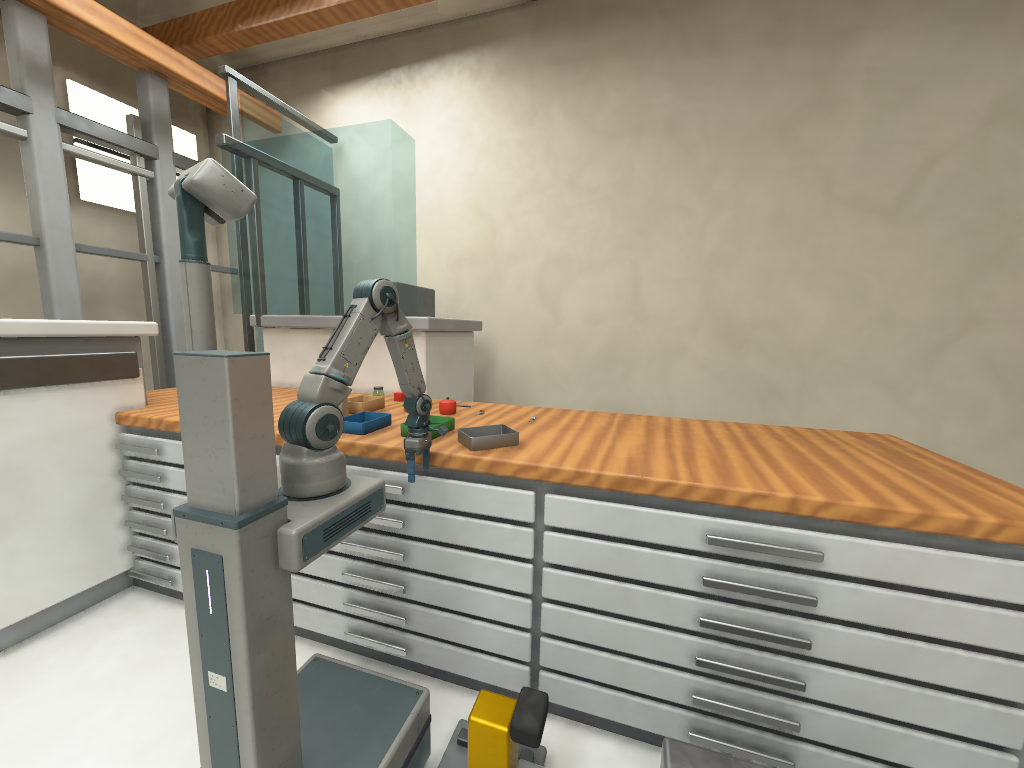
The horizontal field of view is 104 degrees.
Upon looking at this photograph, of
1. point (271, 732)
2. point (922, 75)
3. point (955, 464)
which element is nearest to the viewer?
point (271, 732)

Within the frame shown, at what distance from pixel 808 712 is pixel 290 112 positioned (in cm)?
431.0

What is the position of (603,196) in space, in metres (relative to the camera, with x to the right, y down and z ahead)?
(0.675, -1.383, 2.929)

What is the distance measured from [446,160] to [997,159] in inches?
137.94

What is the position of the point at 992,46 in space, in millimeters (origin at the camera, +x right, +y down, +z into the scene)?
(2695, -1893, 2227)

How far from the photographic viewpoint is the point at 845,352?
2607mm

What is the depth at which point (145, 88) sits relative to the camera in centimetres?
309.7

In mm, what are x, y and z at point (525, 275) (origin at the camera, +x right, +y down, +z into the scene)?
(108, -868, 3176)

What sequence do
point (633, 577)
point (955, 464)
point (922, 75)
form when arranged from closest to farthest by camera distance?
1. point (633, 577)
2. point (955, 464)
3. point (922, 75)

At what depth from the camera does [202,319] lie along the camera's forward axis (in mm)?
828

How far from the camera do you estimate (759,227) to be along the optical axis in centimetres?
266.3

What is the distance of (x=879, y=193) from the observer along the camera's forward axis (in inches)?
96.61

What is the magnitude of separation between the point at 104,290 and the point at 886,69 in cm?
575.9

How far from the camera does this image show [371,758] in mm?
990

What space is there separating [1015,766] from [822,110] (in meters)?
3.13

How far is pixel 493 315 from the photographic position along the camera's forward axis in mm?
3297

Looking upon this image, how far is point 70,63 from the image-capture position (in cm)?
298.9

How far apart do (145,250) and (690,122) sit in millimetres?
4238

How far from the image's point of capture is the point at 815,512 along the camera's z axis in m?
1.04

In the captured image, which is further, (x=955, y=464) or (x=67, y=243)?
(x=67, y=243)

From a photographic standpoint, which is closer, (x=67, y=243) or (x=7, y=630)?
(x=7, y=630)

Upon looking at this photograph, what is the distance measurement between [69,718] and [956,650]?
2.65 m

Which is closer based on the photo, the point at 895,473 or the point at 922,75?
the point at 895,473
